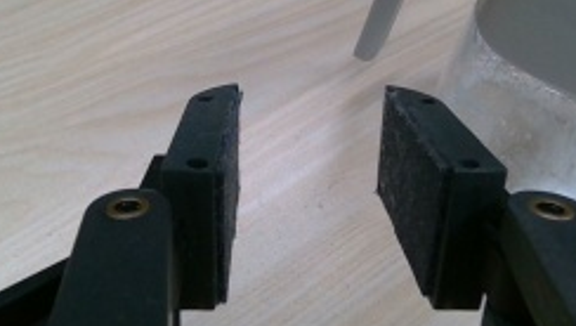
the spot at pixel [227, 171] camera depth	8.8 centimeters
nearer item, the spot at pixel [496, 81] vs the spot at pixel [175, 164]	the spot at pixel [175, 164]
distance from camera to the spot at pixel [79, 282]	6.1 centimeters
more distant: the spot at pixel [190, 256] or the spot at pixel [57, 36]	the spot at pixel [57, 36]
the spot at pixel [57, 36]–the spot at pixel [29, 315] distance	19.9 centimeters
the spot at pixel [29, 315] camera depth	6.8 centimeters
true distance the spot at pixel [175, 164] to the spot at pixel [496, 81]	11.7 centimeters
